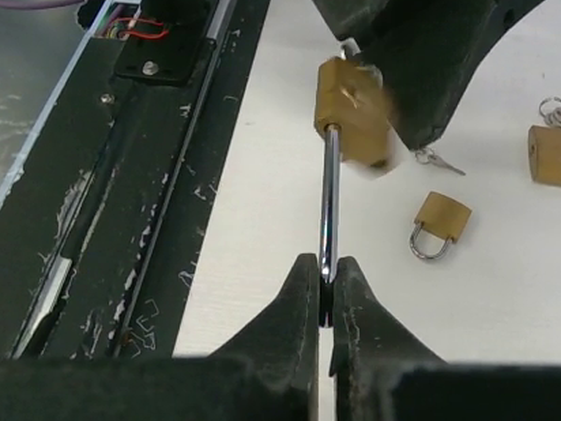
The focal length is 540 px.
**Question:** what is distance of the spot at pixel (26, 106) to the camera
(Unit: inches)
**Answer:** 19.5

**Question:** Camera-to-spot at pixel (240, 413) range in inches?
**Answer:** 1.5

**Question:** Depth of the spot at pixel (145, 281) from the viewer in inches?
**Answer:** 16.6

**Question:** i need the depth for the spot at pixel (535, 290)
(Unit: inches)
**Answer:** 15.2

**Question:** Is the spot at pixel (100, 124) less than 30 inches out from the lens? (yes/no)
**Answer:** Yes

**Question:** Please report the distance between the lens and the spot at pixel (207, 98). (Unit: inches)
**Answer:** 20.3

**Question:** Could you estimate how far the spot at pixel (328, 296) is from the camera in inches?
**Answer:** 4.6

